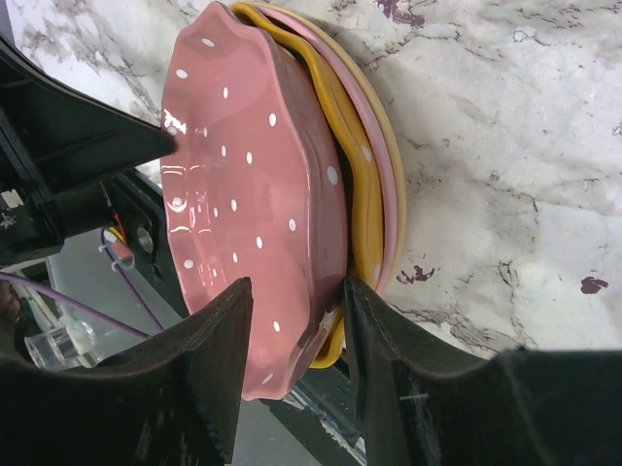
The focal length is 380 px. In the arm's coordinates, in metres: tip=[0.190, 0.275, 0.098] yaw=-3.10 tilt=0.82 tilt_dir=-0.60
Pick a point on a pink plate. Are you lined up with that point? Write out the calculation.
Pink plate: at (256, 203)
Going straight down, the gripper lands at: (405, 222)
Gap right in the image: about -0.061 m
Gap up in the image: about 0.013 m
Image right, in the arm's axes = (cos(yaw), sin(yaw)) = (cos(-3.10), sin(-3.10)) = (-0.999, -0.042)
Image up, in the arm's axes = (-sin(yaw), cos(yaw)) = (0.042, -0.999)
Move = gap right * image right + gap up * image up = -0.061 * (-0.999, -0.042) + 0.013 * (0.042, -0.999) = (0.061, -0.010) m
Target = tip + move = (0.190, 0.275) + (0.061, -0.010) = (0.251, 0.265) m
Length of the move = sqrt(0.061^2 + (-0.010)^2) = 0.062 m
Lined up (within 0.02 m)? 0.062 >= 0.02, so no
